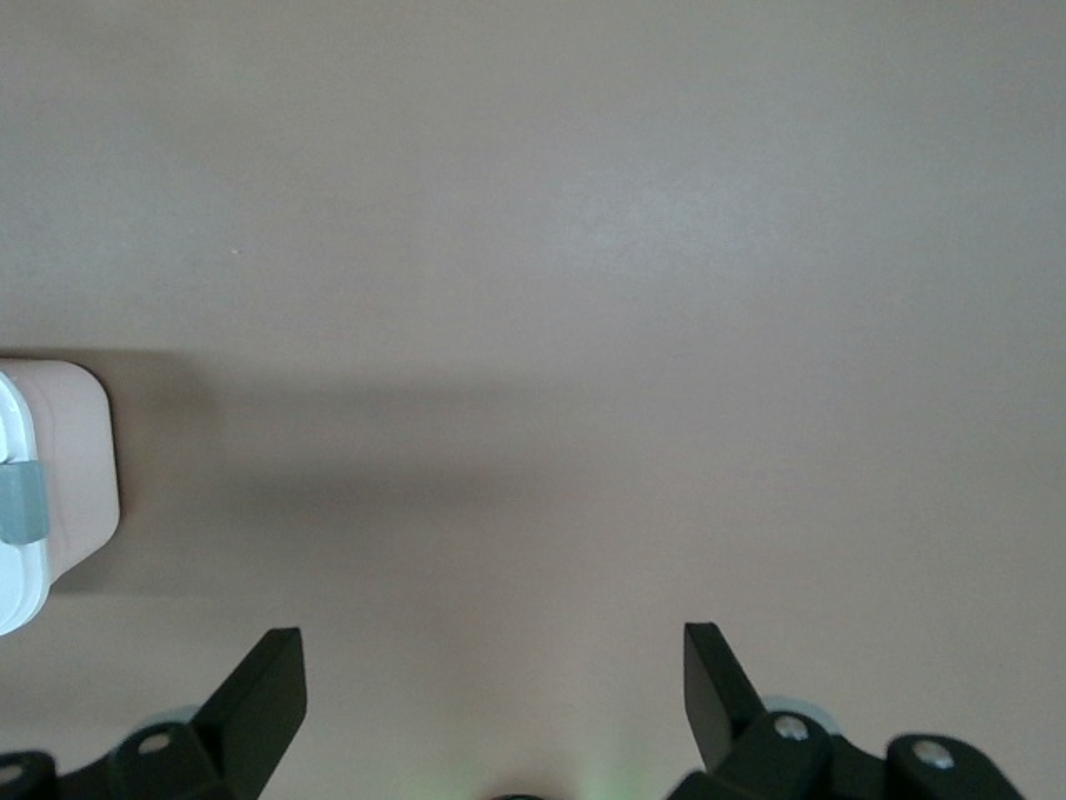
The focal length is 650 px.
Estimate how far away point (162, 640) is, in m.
0.683
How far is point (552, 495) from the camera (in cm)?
64.2
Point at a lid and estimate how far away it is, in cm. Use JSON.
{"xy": [24, 500], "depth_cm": 49.3}
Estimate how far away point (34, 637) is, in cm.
68.7
